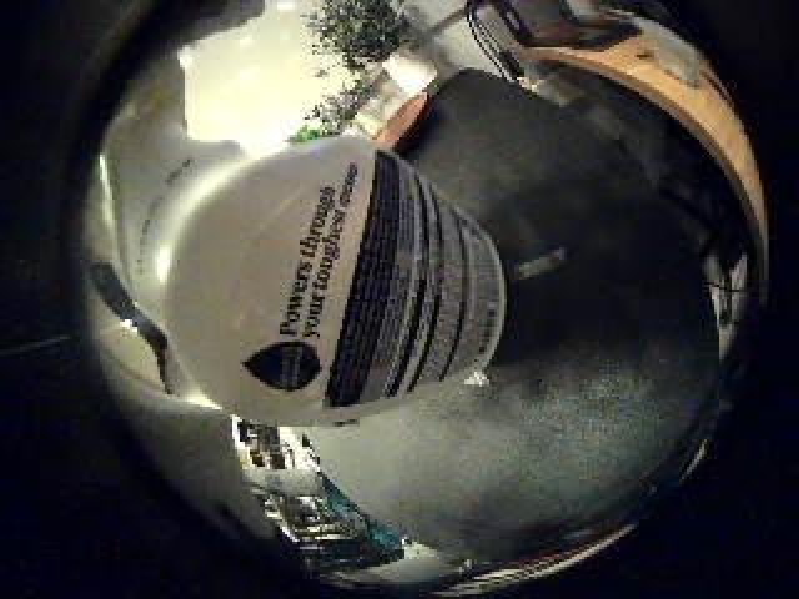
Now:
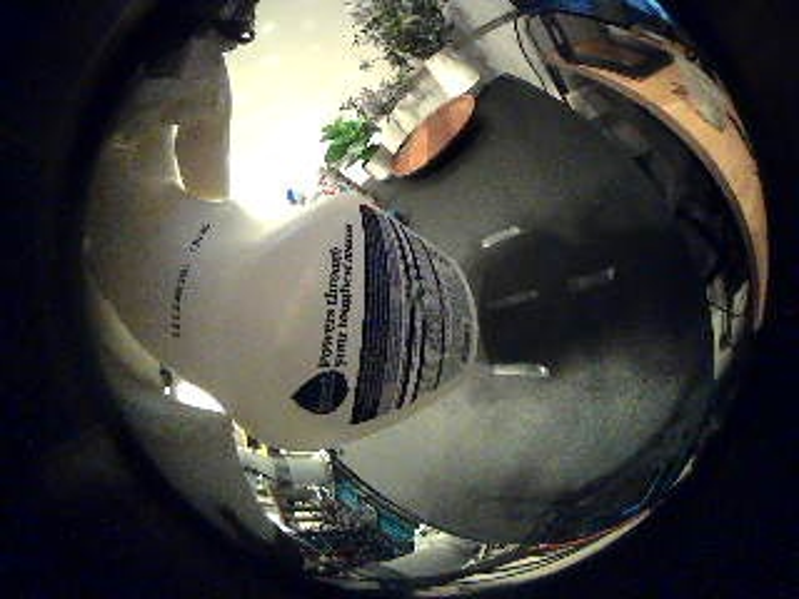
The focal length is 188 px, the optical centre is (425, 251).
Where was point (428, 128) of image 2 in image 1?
[389, 128]
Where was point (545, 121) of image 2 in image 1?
[494, 101]
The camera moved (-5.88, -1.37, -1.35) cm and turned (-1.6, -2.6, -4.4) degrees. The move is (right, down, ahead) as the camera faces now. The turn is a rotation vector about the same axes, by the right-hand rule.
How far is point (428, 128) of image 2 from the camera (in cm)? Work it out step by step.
In image 1: (389, 128)
Lens distortion: too large to triangulate
Depth by eye ≈ 45.3 cm
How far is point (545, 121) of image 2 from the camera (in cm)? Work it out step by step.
In image 1: (494, 101)
Lens distortion: too large to triangulate
Depth by eye ≈ 22.1 cm
